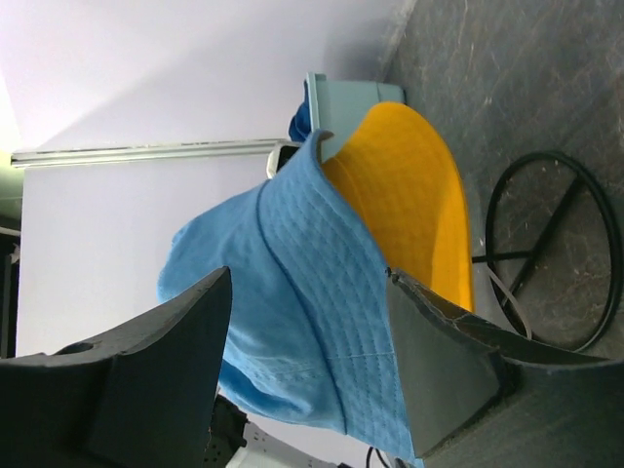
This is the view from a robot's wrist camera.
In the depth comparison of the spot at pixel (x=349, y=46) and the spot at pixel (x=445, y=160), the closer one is the spot at pixel (x=445, y=160).
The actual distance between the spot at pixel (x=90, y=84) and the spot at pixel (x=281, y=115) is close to 37 cm.
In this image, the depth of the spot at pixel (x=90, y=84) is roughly 68 cm.
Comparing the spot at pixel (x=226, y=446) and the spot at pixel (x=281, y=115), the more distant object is the spot at pixel (x=281, y=115).
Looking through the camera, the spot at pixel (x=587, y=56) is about 22 cm away.
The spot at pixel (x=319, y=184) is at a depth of 19 cm.
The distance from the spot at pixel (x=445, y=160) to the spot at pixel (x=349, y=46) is 48 cm.
